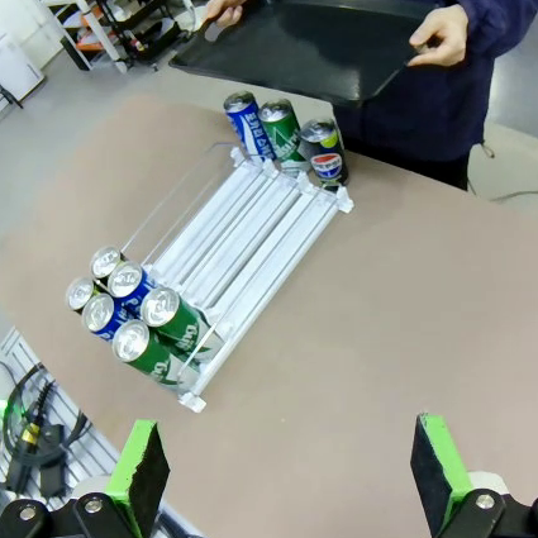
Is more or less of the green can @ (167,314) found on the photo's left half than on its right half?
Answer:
More
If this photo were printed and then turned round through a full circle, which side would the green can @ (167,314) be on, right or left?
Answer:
Left
